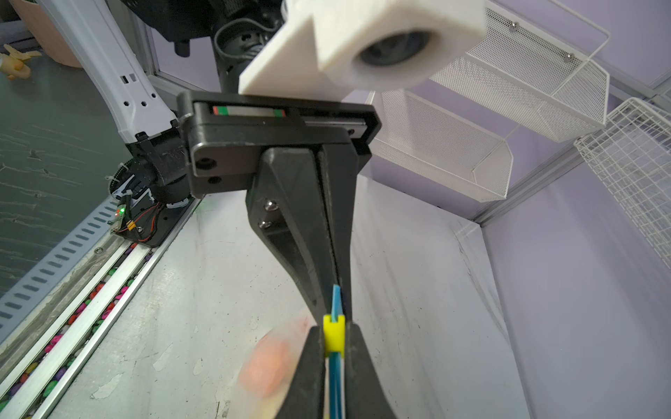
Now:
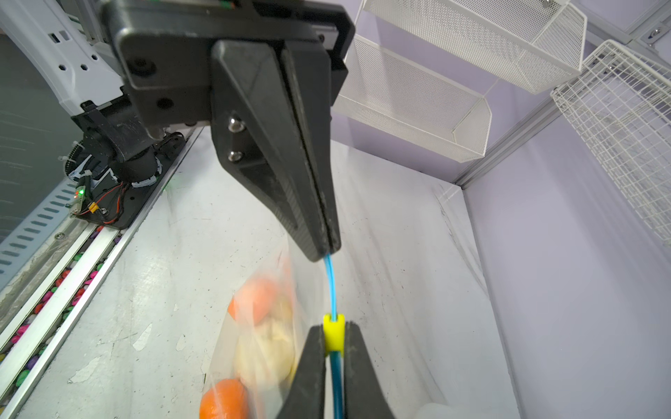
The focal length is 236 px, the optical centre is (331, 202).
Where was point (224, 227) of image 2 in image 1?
[246, 252]
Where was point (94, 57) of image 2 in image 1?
[154, 95]
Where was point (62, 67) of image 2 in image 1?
[126, 103]
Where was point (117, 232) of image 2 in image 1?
[149, 249]
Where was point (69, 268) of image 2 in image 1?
[103, 282]
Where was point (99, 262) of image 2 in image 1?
[130, 278]
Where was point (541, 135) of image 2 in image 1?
[564, 179]
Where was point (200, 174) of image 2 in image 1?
[228, 198]
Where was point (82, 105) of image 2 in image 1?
[136, 135]
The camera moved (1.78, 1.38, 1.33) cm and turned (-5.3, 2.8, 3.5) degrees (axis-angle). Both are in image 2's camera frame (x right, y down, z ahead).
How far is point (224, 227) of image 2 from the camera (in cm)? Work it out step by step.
Match in image 1: (246, 252)
Lens distortion: small
Corrected for the turn = (246, 252) rotated by (5.3, -2.8, -3.5) degrees = (237, 236)
Shift in x = 237 − 224 = 13 px
Pixels from centre = 237 − 331 = -94 px
Depth = (focal length × move right − pixels from centre × move ahead) / shift = (236 × 1.78 − (-94) × 1.33) / 13 = (420.08 − (-125.02)) / 13 = 545.1 / 13 = 41.9 cm
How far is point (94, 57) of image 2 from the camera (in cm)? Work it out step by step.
Match in image 1: (154, 95)
Lens distortion: small, but non-square pixels can throw off triangulation
Depth by eye ≈ 28.6 cm
